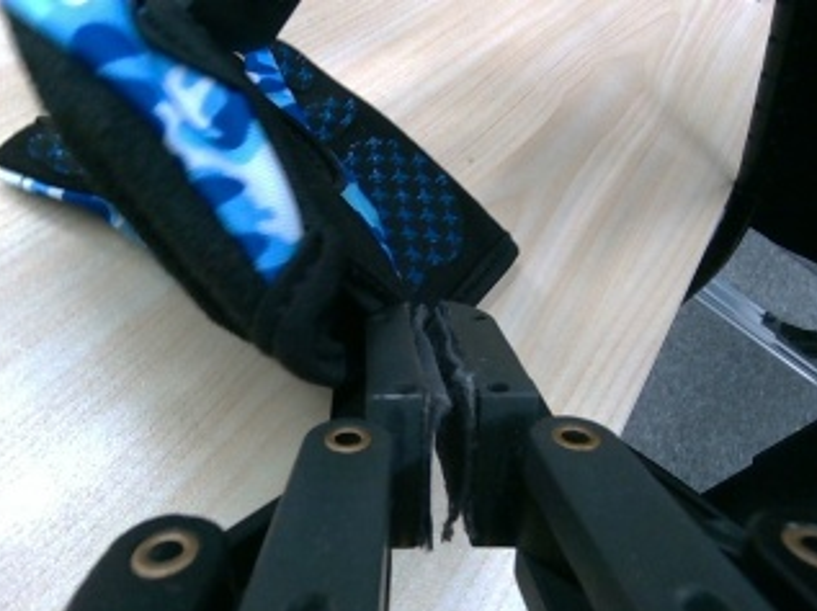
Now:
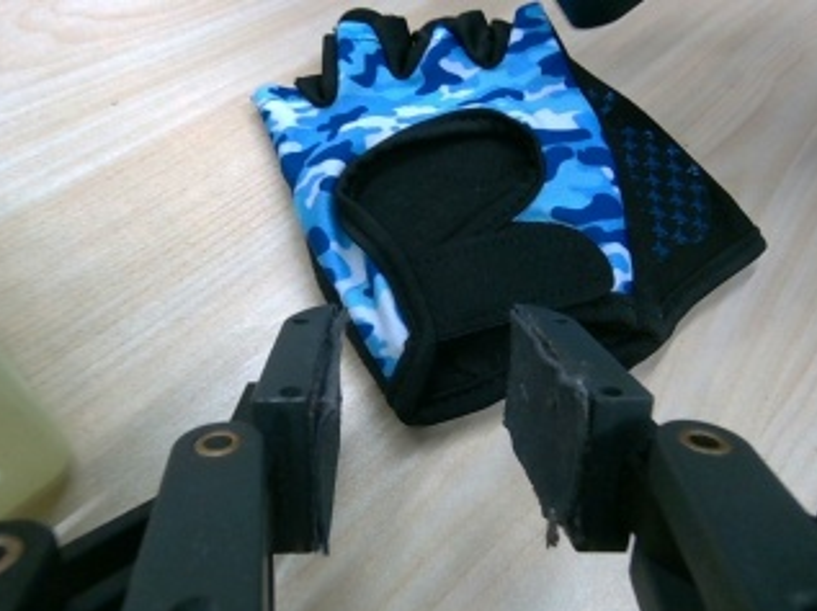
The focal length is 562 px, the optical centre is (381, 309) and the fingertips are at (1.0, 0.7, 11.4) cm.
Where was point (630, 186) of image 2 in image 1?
[378, 206]
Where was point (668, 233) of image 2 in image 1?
[422, 255]
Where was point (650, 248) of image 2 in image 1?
[406, 276]
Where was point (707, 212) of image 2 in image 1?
[459, 223]
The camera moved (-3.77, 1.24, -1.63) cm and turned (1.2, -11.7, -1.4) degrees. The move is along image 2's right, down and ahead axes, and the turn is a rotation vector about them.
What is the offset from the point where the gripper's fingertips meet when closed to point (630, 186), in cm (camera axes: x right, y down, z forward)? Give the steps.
In image 1: (378, 206)
Lens distortion: small
Corrected for the turn = (378, 206) rotated by (-1.2, 11.7, 1.4) degrees = (496, 218)
Disparity in x = 496 - 630 = -134 px
Pixels from centre = 496 - 381 = 115 px
Depth = (focal length * move right - pixels from centre * move ahead) / disparity = (562 * (-3.77) - 115 * (-1.63)) / (-134) = (-2118.74 - (-187.45)) / (-134) = -1931.29 / (-134) = 14.4 cm
Right of the camera = (x - centre x) * depth / focal length = (630 - 381) * 14.4 / 562 = 6.4 cm
Down from the camera = (y - centre y) * depth / focal length = (186 - 309) * 14.4 / 562 = -3.2 cm
From the fingertips = (right, down, depth) - fingertips = (6.4, -3.2, 14.4) - (1.0, 0.7, 11.4) = (5.4, -3.9, 3.0) cm
Would the fingertips close on that exact spot? no
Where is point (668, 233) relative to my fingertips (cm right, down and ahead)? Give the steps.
In image 1: (422, 255)
Lens distortion: small
Corrected for the turn = (422, 255) rotated by (-1.2, 11.7, 1.4) degrees = (542, 268)
Disparity in x = 542 - 668 = -126 px
Pixels from centre = 542 - 381 = 161 px
Depth = (focal length * move right - pixels from centre * move ahead) / disparity = (562 * (-3.77) - 161 * (-1.63)) / (-126) = (-2118.74 - (-262.43)) / (-126) = -1856.31 / (-126) = 14.7 cm
Right of the camera = (x - centre x) * depth / focal length = (668 - 381) * 14.7 / 562 = 7.5 cm
Down from the camera = (y - centre y) * depth / focal length = (233 - 309) * 14.7 / 562 = -2.0 cm
From the fingertips = (right, down, depth) - fingertips = (7.5, -2.0, 14.7) - (1.0, 0.7, 11.4) = (6.5, -2.7, 3.3) cm
Would the fingertips close on that exact spot? no
